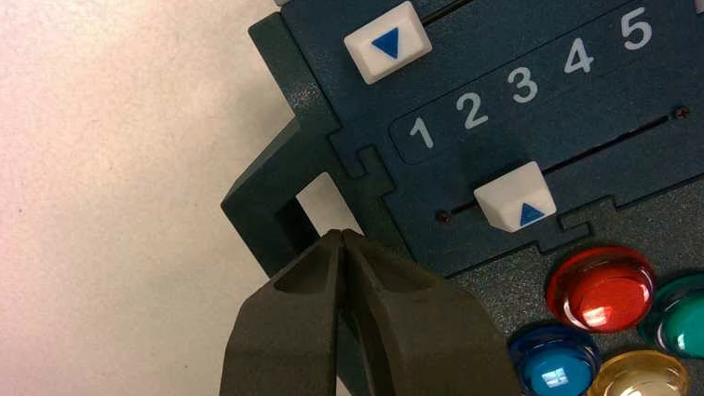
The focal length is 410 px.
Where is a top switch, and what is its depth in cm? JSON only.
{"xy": [389, 42], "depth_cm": 9.5}
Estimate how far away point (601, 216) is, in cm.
12.2
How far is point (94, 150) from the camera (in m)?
0.219
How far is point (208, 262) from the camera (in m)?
0.241
